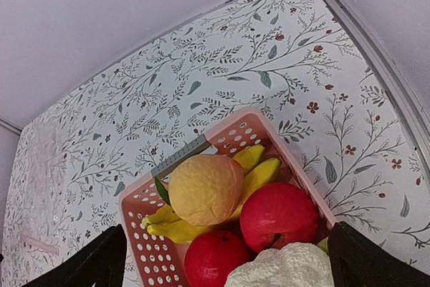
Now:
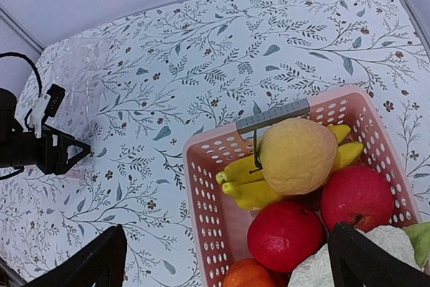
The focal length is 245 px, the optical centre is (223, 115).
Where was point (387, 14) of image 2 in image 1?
[301, 11]
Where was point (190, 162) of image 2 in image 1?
[126, 212]
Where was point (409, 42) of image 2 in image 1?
[328, 31]
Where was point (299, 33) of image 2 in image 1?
[217, 62]
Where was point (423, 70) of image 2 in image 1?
[347, 55]
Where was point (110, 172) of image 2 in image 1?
[88, 231]
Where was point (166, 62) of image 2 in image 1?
[113, 122]
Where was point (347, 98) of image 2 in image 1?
[243, 121]
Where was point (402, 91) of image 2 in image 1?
[326, 86]
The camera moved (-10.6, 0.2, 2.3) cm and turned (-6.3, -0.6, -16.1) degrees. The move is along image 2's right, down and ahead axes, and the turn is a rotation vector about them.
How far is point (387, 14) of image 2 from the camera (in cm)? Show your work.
Match in image 1: (301, 11)
Lens distortion: too large to triangulate
Estimated depth ≈ 36.3 cm
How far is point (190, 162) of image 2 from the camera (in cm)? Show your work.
Match in image 1: (126, 212)
Lens distortion: too large to triangulate
Estimated depth ≈ 26.1 cm
